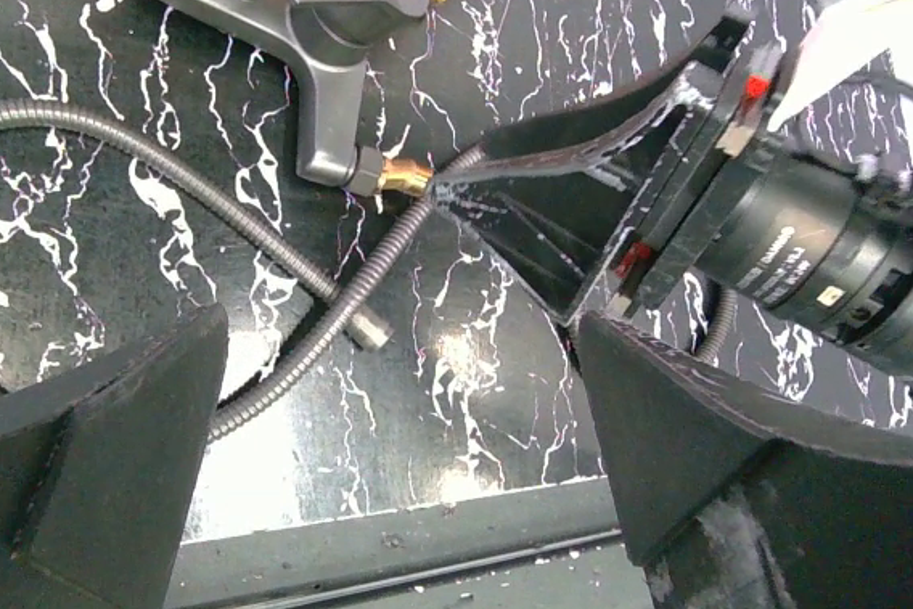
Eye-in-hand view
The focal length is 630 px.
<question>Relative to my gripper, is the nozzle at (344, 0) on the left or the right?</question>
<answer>That's left.</answer>
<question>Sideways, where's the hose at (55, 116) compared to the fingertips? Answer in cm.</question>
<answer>For the hose at (55, 116): 17.2 centimeters to the left.</answer>
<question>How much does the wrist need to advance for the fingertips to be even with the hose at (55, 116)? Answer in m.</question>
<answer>About 0.158 meters.</answer>
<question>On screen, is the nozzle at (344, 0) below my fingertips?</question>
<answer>No.</answer>
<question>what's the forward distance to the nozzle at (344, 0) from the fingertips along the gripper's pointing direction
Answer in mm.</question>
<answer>About 158 millimeters.</answer>
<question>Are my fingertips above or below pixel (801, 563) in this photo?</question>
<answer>The fingertips appear above pixel (801, 563) in the photo.</answer>
